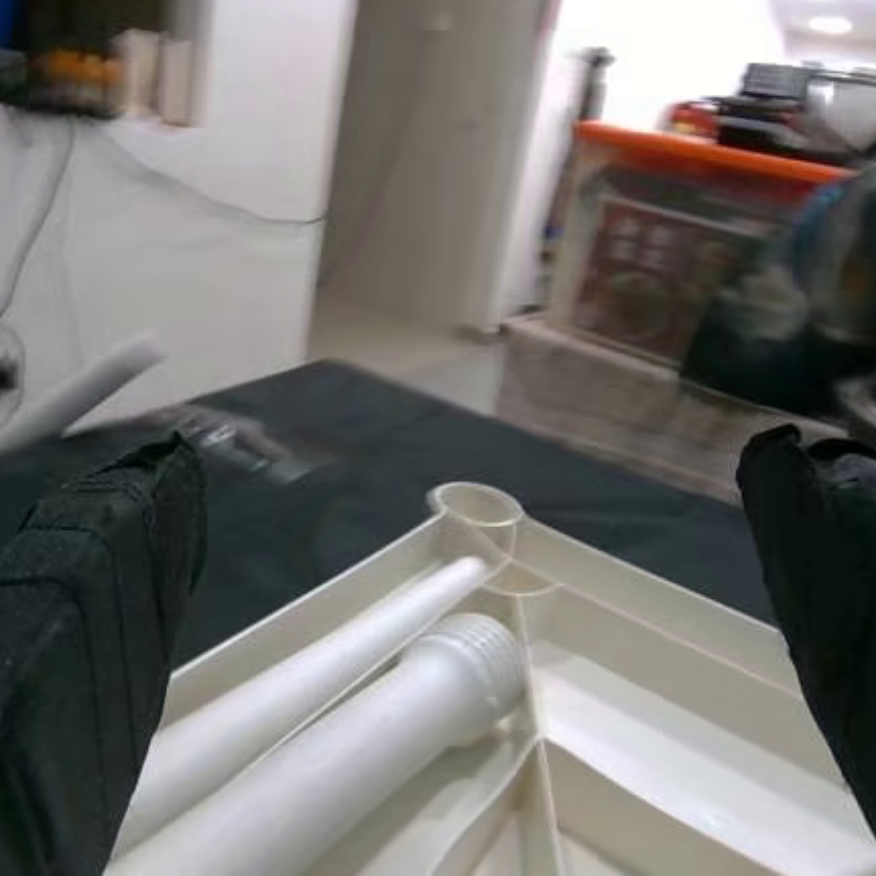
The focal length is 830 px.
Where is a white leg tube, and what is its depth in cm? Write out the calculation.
Pixel: (295, 803)
Opposite edges: (298, 735), (360, 821)
Size in the image = sqrt((360 - 298)**2 + (821 - 735)**2) = 106 px
Real size ~ 3.3 cm
Depth = focal length * real size / size in the image = 830 * 3.3 / 106 = 25.8 cm
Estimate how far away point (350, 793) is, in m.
0.261
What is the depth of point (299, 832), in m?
0.242
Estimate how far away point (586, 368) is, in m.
1.072
